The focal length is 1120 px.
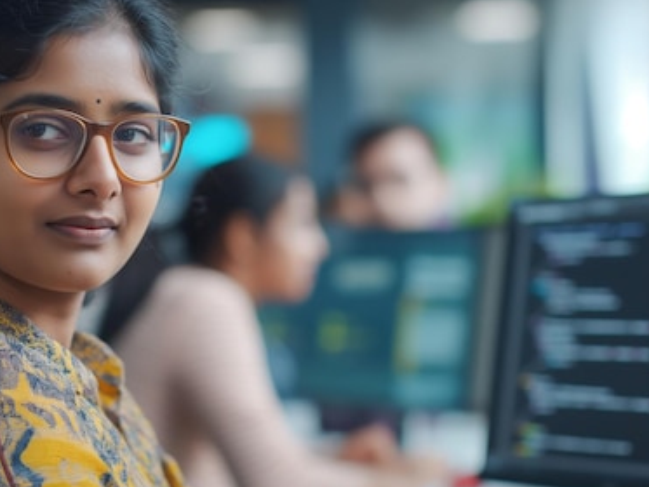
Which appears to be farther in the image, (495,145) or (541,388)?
(495,145)

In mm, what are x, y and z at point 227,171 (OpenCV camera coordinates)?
(-204, -151, 2338)

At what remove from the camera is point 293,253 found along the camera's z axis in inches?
101

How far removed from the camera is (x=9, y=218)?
1040 millimetres

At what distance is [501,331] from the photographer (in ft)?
5.39

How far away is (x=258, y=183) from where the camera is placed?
2528mm

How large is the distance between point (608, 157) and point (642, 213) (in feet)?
12.8

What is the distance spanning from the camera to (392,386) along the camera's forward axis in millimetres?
2530

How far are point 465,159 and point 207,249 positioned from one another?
4389 mm

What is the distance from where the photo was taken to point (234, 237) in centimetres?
249

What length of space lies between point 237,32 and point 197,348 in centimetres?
678

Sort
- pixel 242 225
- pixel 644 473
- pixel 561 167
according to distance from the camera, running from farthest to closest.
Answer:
pixel 561 167 → pixel 242 225 → pixel 644 473

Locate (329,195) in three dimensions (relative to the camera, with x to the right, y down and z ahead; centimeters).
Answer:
(2, -18, 416)

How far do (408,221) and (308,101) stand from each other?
8.96 ft

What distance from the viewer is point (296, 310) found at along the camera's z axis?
8.90 ft

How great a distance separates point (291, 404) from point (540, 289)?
1655 millimetres

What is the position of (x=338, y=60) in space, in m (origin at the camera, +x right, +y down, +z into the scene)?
(0.08, -1.06, 6.49)

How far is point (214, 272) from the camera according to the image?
239cm

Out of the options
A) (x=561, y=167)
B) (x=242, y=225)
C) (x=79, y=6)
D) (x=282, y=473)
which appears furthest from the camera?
(x=561, y=167)

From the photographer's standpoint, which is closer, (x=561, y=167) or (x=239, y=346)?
(x=239, y=346)

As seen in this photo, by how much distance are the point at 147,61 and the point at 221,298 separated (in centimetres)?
116

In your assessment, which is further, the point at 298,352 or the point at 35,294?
the point at 298,352

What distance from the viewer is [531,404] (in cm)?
159
